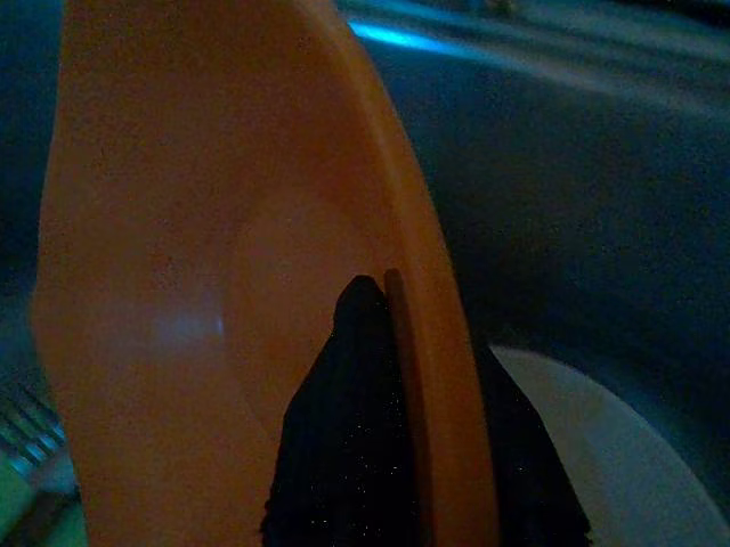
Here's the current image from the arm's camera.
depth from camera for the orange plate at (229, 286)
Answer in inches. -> About 6.6in
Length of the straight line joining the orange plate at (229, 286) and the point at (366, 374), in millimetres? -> About 113mm
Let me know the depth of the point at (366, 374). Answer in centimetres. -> About 6.6cm
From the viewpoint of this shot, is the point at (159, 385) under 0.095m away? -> No
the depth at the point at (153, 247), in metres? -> About 0.180m
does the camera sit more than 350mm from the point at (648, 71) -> No
